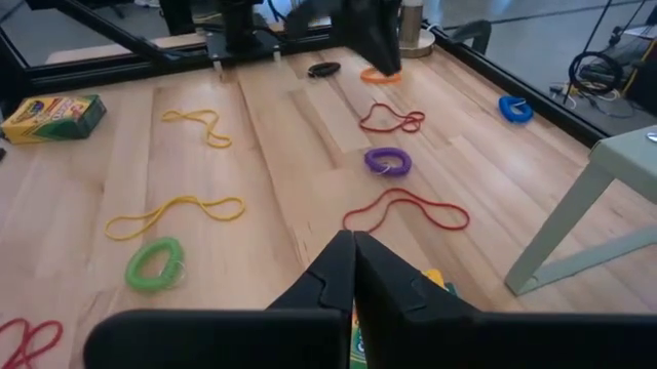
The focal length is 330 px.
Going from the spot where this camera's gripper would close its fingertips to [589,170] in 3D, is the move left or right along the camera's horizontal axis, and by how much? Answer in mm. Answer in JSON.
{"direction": "right", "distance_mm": 139}

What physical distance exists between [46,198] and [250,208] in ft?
0.766

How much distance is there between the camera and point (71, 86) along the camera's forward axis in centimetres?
54.0

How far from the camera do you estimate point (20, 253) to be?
314mm

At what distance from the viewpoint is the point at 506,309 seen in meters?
0.266

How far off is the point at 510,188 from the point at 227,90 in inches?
16.93

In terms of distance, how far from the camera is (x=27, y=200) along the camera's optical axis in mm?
364

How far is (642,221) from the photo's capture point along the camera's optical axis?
1.073ft

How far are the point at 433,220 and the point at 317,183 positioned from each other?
0.130 metres

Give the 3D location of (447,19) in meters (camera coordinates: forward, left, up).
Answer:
(3.138, -1.154, 1.586)

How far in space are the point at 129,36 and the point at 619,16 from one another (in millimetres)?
4019

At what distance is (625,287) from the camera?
27.7 cm

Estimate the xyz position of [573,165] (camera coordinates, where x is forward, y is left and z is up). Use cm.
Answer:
(38.8, -29.3, 2.4)

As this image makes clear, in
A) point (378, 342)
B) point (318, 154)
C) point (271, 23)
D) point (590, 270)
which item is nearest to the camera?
point (378, 342)

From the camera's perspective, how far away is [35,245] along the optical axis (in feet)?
1.050

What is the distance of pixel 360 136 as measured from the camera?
1.431ft

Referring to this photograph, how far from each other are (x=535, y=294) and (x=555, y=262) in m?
0.044

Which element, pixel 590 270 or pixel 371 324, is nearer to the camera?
pixel 371 324

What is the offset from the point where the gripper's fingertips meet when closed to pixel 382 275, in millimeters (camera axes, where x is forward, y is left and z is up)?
(-37, -2, -1)

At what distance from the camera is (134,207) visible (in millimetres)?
354

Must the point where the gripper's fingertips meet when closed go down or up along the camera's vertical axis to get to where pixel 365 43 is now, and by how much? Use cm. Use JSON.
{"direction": "up", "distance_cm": 16.7}

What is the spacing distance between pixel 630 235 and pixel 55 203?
23.30 inches

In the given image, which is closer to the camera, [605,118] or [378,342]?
[378,342]

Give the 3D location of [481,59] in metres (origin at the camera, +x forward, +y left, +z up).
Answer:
(0.553, -0.262, 0.212)

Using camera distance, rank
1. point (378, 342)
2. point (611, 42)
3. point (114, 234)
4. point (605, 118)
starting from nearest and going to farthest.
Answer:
point (378, 342), point (114, 234), point (605, 118), point (611, 42)

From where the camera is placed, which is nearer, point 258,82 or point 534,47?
point 258,82

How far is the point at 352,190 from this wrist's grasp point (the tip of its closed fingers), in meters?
0.259
